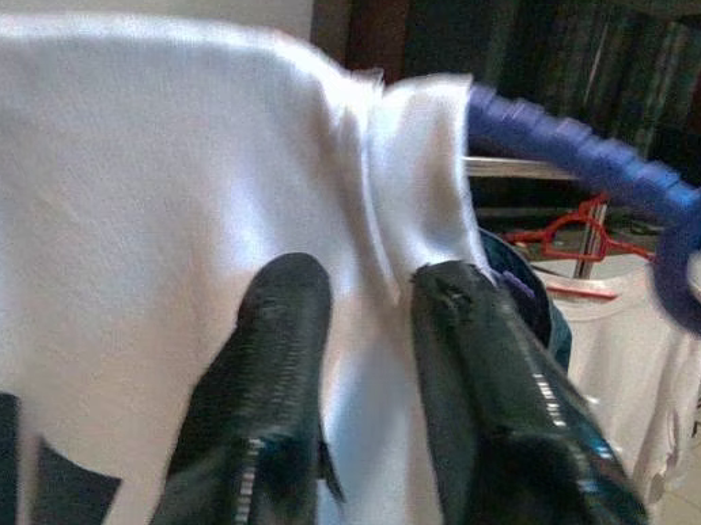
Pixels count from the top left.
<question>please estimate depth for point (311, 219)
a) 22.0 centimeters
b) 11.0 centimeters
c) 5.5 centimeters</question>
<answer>b)</answer>
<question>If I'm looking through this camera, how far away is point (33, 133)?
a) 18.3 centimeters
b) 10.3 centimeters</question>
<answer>b)</answer>
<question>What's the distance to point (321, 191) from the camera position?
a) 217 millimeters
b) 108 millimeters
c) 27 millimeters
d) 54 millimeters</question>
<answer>b)</answer>
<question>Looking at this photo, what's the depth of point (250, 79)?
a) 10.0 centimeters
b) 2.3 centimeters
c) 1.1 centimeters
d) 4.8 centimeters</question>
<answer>a)</answer>
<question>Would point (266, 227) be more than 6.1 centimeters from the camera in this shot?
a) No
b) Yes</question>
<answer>b)</answer>
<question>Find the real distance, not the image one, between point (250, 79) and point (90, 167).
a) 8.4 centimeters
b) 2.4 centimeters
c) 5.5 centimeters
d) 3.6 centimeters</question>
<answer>d)</answer>
